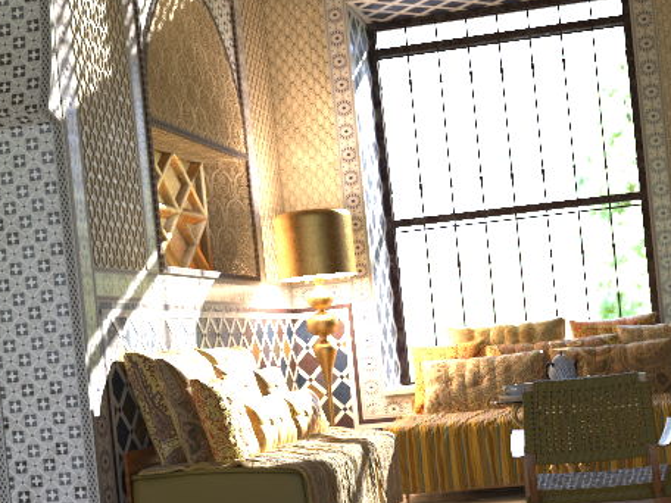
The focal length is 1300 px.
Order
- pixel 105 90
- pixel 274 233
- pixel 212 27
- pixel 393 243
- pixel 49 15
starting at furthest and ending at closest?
pixel 393 243, pixel 274 233, pixel 212 27, pixel 105 90, pixel 49 15

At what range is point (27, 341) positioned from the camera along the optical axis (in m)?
8.60

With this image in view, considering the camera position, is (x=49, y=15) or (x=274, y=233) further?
(x=274, y=233)

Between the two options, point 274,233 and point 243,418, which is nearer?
point 243,418

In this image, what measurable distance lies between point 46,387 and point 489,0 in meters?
7.21

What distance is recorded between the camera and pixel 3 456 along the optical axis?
8577 millimetres

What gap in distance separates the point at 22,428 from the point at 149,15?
355cm

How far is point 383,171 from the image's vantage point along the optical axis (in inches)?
559

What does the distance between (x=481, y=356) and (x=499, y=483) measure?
1.48 meters

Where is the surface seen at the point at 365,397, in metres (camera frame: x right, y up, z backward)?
(0.31, -1.48, -13.13)

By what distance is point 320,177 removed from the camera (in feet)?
43.9

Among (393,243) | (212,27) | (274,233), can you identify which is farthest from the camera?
(393,243)

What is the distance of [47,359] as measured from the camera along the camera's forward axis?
28.1 feet

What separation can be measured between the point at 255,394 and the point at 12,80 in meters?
2.96

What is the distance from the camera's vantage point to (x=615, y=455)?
624 cm

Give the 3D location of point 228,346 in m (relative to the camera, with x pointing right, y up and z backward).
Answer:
(-0.92, -0.82, -11.30)

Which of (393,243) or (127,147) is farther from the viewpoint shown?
(393,243)

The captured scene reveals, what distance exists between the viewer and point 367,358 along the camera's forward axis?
13147 mm

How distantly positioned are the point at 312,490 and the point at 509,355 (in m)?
4.14

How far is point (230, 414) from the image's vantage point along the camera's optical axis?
891 centimetres

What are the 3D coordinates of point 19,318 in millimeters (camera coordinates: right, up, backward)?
(-2046, -442, -8625)

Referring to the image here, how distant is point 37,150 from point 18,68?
21.0 inches

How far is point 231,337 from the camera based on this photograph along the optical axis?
11.4 meters
